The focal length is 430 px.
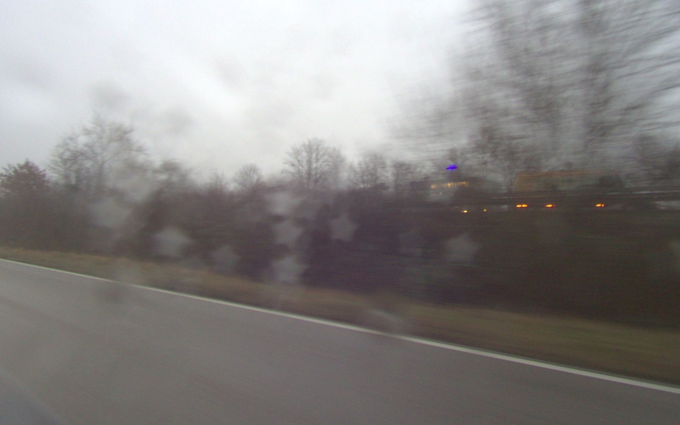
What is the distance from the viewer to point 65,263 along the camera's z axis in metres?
16.2

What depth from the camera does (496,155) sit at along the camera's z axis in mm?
11211

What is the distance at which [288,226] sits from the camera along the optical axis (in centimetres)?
1527

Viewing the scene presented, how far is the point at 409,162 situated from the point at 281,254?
526 cm

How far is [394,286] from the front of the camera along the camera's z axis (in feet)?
36.4

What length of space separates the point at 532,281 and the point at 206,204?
1325 centimetres

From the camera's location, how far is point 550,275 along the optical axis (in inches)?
354

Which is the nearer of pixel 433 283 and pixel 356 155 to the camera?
pixel 433 283

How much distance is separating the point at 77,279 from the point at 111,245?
10561 millimetres

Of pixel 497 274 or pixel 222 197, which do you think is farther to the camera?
pixel 222 197

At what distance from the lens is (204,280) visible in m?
10.8

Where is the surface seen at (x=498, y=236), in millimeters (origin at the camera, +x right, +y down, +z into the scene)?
(3827, 564, 10647)

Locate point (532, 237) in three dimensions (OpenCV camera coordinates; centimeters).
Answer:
(459, 58, 1056)

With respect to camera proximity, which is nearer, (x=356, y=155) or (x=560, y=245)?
(x=560, y=245)

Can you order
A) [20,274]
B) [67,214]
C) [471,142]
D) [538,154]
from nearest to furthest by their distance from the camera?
[538,154] < [471,142] < [20,274] < [67,214]

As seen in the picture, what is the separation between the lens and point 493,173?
1090 centimetres

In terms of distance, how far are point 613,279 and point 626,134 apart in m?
3.38

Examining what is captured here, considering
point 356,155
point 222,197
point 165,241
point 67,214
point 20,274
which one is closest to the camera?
point 20,274

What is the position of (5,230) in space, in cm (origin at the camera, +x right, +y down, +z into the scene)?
(-2661, 135, 3234)

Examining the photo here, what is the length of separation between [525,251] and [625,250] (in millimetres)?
2111

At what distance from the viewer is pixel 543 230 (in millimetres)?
10424

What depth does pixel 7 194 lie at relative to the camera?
35350 millimetres

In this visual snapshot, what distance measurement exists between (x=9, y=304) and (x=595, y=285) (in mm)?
11296
